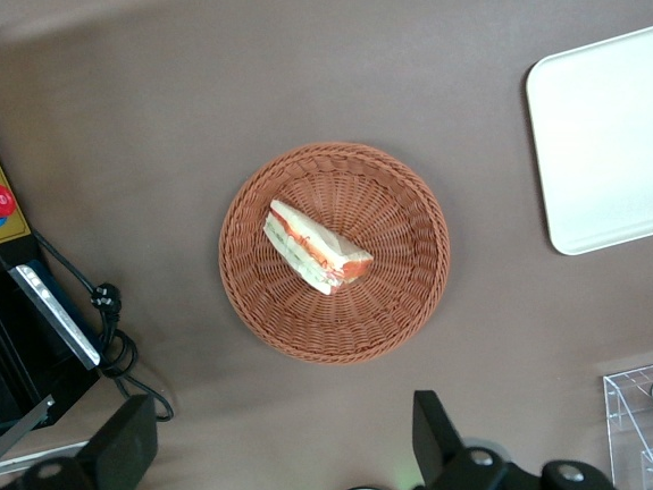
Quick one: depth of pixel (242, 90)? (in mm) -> 570 mm
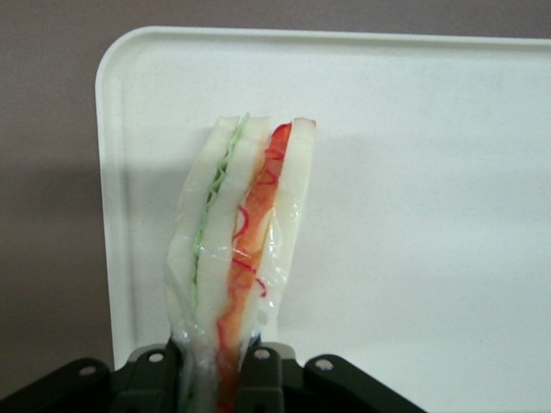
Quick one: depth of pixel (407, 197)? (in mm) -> 240 mm
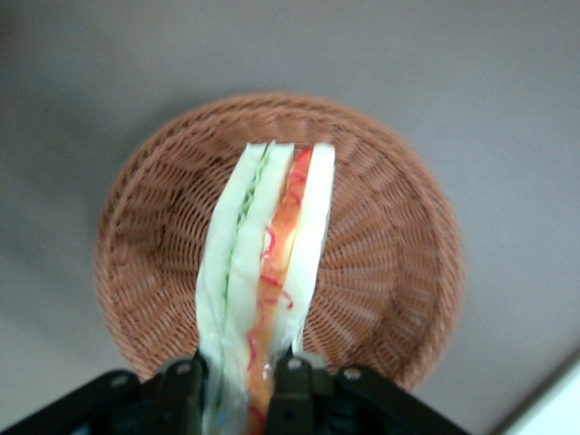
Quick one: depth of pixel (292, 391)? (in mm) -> 99 mm
